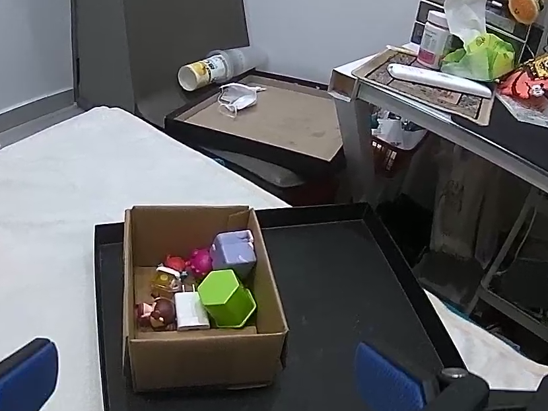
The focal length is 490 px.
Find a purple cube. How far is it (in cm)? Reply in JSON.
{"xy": [233, 252], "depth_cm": 55.9}
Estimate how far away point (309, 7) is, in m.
1.128
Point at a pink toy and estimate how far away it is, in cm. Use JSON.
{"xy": [200, 264], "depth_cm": 60.4}
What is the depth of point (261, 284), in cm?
53.9
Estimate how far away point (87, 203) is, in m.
0.750
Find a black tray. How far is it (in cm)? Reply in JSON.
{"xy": [346, 285], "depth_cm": 64.6}
